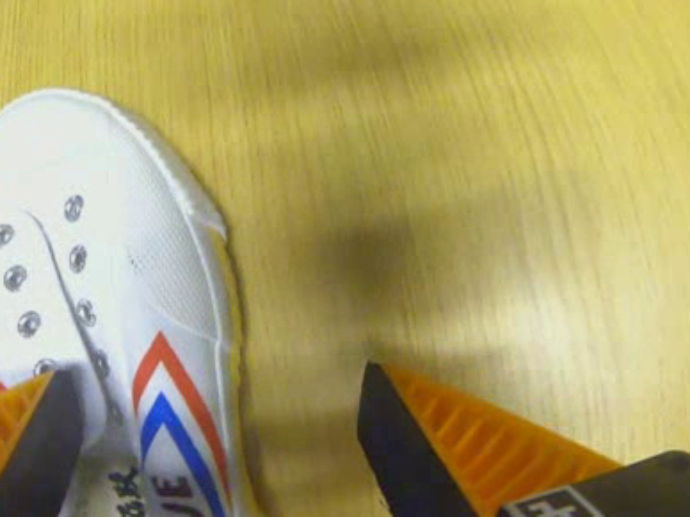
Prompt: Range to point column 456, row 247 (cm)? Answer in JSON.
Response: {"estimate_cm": 18.9}

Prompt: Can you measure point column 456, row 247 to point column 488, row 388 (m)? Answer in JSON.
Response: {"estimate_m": 0.054}

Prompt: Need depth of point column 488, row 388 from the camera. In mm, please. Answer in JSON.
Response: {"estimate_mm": 183}

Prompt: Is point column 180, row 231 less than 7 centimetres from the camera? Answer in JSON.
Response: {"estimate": false}

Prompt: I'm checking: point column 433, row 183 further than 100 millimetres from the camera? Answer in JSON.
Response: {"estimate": true}

